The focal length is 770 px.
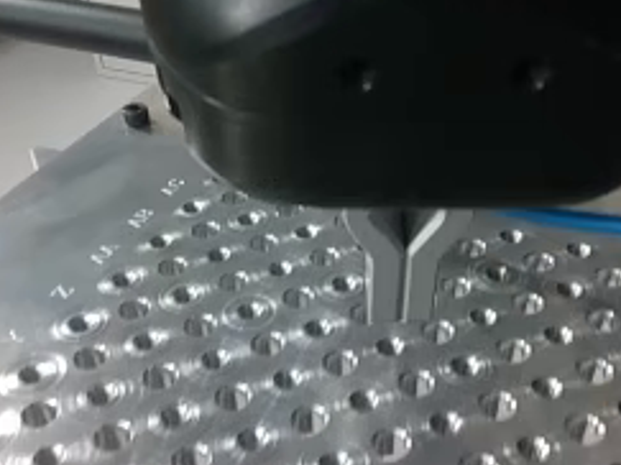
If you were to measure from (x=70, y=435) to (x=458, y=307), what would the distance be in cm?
10.4

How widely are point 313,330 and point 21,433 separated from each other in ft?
0.244

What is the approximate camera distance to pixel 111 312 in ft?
0.704

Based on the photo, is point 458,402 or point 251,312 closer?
point 458,402

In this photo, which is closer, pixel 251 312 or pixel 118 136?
pixel 251 312

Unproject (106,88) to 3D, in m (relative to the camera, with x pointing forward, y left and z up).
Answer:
(1.942, 0.501, 0.354)

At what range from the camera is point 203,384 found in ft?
0.628

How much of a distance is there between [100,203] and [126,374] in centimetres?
8.2

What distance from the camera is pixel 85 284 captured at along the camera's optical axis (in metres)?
0.225

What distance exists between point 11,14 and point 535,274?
0.395m

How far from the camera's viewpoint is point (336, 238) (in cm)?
24.0

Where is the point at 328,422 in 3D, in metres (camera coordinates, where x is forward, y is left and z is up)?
(0.180, -0.004, -0.044)

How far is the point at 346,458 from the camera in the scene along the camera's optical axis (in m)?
0.172

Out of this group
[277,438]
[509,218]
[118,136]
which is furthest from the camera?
[118,136]

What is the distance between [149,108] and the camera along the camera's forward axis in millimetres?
314

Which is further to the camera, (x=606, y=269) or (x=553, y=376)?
(x=606, y=269)

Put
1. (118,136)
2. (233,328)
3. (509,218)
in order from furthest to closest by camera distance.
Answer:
(118,136) > (509,218) > (233,328)

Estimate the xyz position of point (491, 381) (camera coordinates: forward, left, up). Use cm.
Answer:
(18.9, -4.5, -3.7)

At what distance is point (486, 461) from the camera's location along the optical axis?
0.170 meters

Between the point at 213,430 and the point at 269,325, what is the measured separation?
0.037 metres

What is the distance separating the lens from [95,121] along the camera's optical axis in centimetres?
180.9

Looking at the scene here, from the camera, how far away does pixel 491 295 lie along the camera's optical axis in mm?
216

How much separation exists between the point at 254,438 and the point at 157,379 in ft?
0.107
